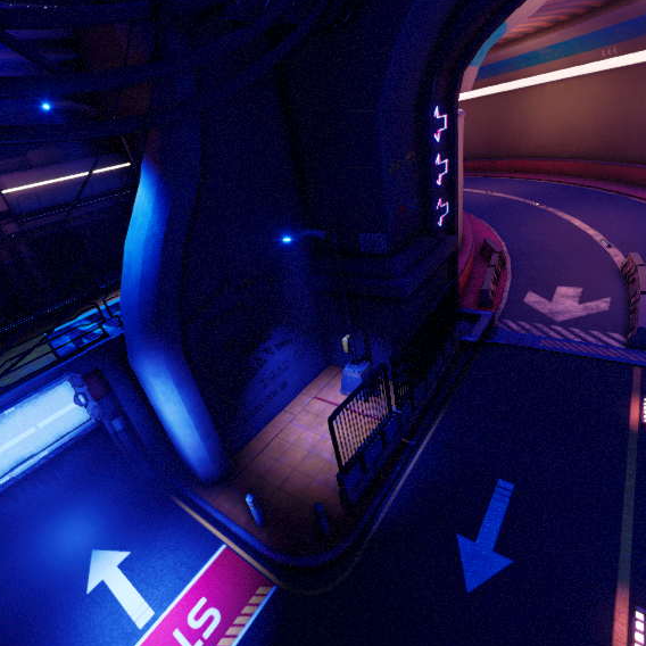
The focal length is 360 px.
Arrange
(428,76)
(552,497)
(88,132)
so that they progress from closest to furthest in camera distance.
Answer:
1. (88,132)
2. (552,497)
3. (428,76)

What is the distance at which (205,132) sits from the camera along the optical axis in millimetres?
8891

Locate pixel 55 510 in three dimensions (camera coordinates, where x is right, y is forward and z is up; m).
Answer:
(-7.33, 9.51, -5.12)

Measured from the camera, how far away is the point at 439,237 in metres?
13.1

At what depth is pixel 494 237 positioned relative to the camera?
24146 mm

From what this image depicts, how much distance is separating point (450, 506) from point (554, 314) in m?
10.3

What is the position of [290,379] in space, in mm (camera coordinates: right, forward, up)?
(-1181, 12839, -2016)

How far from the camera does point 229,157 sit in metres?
9.53

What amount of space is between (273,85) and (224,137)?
245 centimetres

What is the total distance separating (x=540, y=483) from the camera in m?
8.95

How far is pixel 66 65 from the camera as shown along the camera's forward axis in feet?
41.4

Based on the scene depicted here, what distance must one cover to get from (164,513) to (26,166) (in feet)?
40.5

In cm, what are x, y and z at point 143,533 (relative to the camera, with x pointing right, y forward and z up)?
(-488, 953, -574)

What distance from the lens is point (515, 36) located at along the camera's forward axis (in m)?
32.4

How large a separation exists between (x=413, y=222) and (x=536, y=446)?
7448mm

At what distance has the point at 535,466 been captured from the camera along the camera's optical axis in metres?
9.38

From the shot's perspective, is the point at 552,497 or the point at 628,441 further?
the point at 628,441

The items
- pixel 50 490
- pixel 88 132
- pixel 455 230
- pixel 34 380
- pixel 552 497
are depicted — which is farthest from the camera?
pixel 455 230

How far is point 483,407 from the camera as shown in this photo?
11.5m

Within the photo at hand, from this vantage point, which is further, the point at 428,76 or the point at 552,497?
the point at 428,76

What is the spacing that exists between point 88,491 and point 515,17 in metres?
22.0

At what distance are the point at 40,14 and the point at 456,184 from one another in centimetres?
1283

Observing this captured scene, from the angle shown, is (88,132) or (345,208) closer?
(88,132)
